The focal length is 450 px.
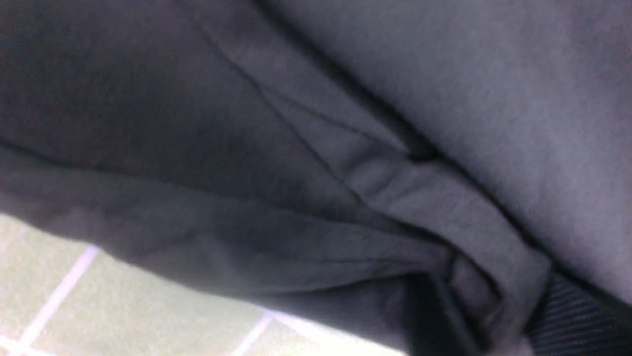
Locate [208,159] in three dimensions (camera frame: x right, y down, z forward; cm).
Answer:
(-3.1, -0.7, 11.8)

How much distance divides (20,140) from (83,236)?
0.090ft

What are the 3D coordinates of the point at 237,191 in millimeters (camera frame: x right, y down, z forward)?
(-24, 1, 122)

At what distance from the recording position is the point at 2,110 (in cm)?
10.5

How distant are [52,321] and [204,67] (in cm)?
7.9

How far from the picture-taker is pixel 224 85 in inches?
4.51

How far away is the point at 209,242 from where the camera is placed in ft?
0.39

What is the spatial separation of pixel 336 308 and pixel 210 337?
0.04m

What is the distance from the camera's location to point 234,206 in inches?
4.79

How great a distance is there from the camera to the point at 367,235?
4.99 inches

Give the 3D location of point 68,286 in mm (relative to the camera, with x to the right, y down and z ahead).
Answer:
(-67, 26, 118)

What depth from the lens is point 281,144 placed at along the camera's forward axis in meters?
0.12

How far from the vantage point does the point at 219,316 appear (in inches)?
5.17

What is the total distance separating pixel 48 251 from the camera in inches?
4.46

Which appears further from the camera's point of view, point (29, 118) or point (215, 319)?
point (215, 319)

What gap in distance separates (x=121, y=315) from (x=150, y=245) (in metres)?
0.02

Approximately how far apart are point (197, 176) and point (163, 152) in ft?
0.03

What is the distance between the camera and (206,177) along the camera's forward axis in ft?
0.39
